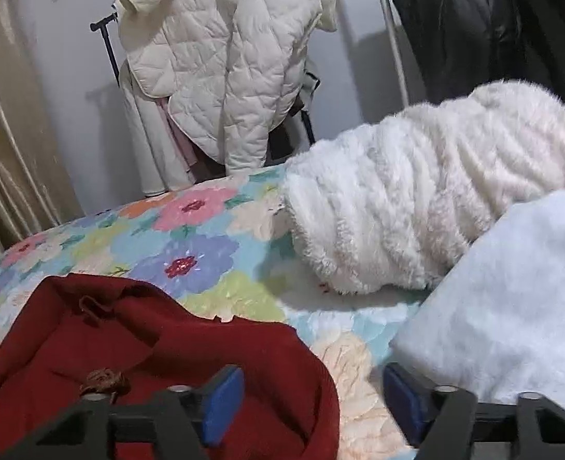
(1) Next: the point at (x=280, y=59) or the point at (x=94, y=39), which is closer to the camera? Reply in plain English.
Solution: The point at (x=280, y=59) is the nearer one.
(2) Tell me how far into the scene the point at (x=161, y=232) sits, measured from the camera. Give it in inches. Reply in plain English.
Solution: I'd say 23.6 in.
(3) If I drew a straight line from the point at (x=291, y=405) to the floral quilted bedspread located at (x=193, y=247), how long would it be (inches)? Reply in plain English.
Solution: About 12.9 in apart.
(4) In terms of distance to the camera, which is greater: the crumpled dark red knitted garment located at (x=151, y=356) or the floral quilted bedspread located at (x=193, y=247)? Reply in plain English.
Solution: That's the floral quilted bedspread.
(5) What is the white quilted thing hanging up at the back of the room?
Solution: A quilted jacket
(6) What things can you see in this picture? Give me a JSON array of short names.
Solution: ["floral bedspread", "dark red garment", "fluffy white bundle", "white pillow or cloth", "white quilted jacket", "dark stand", "curtain", "wall", "gripper fingers"]
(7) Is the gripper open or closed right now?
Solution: The gripper is open.
